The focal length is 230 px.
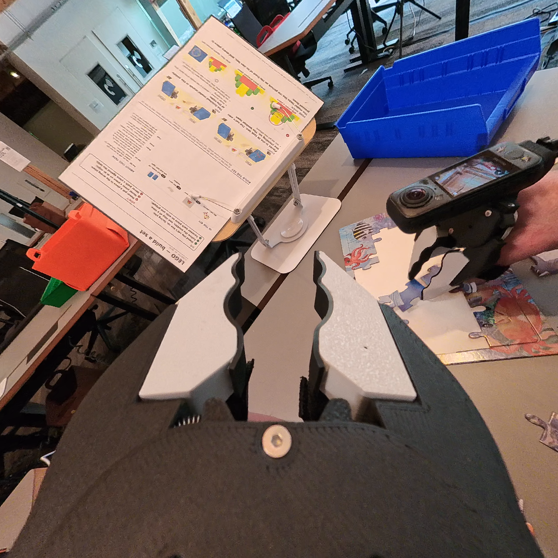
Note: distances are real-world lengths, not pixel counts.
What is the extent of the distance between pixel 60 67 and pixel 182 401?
807.1 cm

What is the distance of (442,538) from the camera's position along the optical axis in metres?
0.04

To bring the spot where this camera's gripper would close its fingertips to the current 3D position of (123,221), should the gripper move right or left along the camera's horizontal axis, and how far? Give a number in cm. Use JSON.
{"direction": "left", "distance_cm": 27.6}

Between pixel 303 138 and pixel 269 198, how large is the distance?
6.052 feet

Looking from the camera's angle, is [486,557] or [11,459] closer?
[486,557]

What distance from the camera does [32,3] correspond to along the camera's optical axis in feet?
14.26

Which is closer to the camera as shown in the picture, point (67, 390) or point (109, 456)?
point (109, 456)

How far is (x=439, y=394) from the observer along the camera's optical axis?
6.2cm

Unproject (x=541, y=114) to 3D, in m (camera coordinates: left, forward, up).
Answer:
(-0.459, 0.409, 0.288)

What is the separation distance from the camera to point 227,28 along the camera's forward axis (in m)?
0.47

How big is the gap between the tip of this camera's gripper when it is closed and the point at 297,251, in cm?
39.4

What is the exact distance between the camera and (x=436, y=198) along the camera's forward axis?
20.4 centimetres

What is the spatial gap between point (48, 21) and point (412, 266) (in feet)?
26.93

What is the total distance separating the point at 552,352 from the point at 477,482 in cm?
33.9

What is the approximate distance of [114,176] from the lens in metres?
0.42

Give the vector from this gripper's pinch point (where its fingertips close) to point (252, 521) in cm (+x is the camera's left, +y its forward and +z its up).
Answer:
(0.5, -11.2, -5.6)

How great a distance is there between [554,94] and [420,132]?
0.23 meters

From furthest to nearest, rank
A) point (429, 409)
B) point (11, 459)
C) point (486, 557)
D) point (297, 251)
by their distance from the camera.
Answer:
point (11, 459) → point (297, 251) → point (429, 409) → point (486, 557)

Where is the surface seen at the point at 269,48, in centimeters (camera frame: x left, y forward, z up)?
(7.7, 190.7, 187.4)

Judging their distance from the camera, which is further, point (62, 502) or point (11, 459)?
point (11, 459)

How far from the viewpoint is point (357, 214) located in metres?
0.51

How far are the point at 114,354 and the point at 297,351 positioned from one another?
245.8cm

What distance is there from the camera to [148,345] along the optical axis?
75 millimetres

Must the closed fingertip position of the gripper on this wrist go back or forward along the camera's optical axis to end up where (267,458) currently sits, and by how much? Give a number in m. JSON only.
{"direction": "back", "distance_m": 0.105}

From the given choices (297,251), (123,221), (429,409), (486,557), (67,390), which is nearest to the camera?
(486,557)

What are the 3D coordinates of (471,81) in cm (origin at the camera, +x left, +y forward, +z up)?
(-40.6, 49.4, 41.6)

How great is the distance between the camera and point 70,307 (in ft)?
4.76
